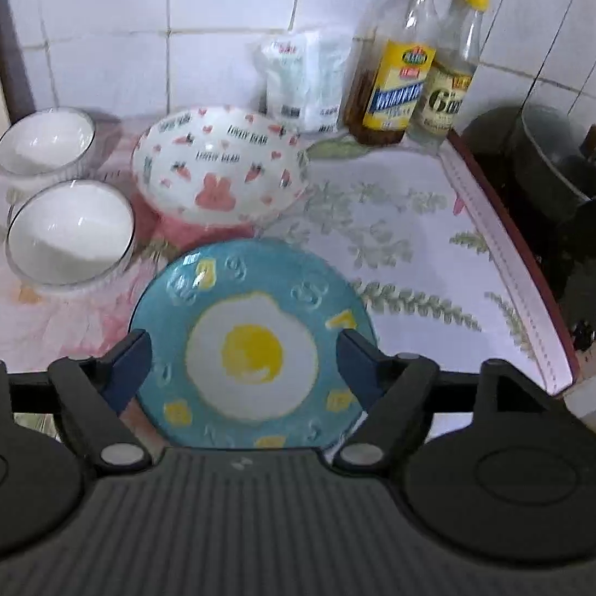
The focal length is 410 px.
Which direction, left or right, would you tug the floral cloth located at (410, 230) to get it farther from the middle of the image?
Right

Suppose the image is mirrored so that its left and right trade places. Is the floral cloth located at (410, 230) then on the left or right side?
Left

